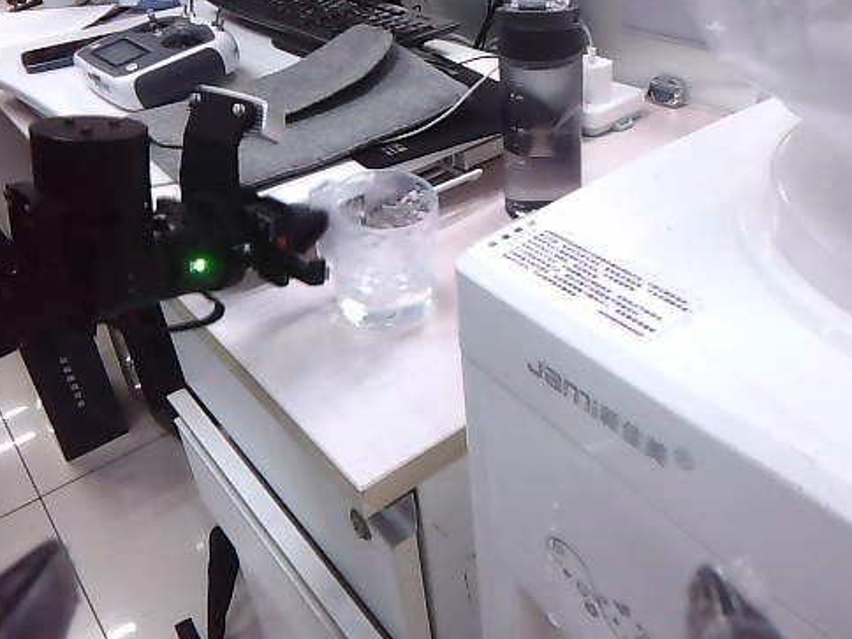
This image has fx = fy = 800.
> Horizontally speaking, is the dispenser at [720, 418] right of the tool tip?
yep
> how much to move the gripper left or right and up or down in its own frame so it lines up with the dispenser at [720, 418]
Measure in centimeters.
8.2 centimeters to the right, 7.2 centimeters down
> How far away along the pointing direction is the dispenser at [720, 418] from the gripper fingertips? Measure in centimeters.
about 10.4 centimeters
